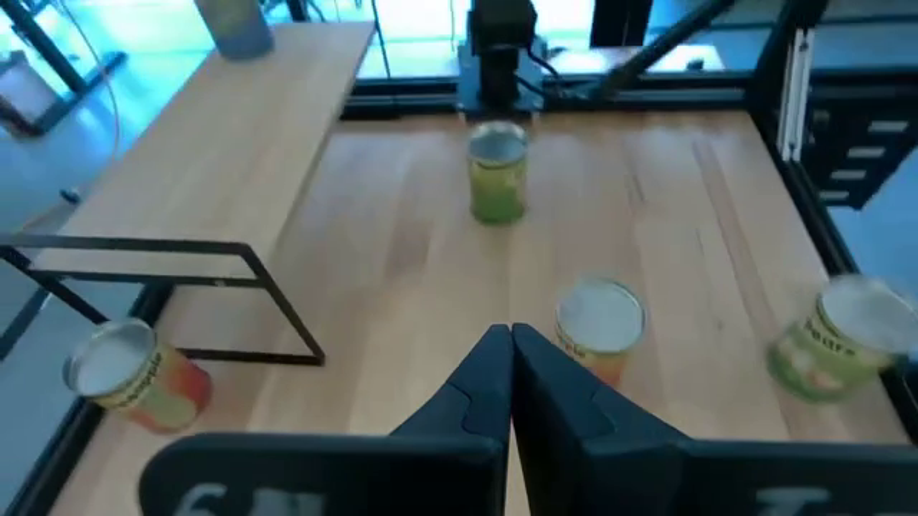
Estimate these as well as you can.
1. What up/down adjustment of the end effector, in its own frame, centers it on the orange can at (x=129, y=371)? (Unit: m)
down by 0.148 m
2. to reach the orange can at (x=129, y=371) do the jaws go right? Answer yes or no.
no
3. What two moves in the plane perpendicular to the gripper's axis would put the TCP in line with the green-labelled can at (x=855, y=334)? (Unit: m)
right by 0.272 m, down by 0.107 m
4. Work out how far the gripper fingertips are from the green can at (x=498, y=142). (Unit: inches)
16.8 in
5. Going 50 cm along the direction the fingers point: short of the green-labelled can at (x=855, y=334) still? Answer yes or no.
no
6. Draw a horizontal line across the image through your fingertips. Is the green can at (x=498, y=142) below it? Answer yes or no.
no
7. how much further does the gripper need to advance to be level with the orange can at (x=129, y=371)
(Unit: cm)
21.2 cm
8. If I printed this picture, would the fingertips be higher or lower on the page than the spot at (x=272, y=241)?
lower
